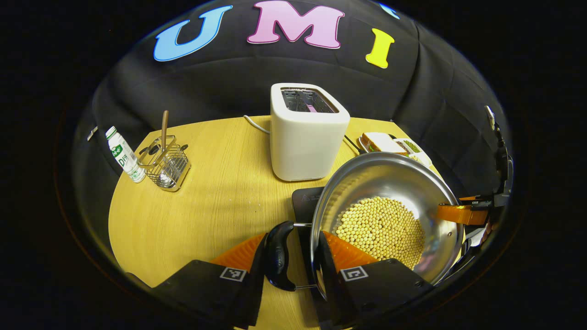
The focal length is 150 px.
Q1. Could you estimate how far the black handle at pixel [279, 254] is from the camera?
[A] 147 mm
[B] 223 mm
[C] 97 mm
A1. C

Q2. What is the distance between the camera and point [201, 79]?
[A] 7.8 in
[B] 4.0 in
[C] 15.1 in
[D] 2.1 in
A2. C

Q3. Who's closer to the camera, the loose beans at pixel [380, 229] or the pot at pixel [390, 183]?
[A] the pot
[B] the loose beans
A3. B

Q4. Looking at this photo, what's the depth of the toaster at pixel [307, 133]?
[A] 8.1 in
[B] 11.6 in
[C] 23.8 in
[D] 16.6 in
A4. A

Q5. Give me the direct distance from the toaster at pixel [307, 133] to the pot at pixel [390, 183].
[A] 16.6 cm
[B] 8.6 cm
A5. A

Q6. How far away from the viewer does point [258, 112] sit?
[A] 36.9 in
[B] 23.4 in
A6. B

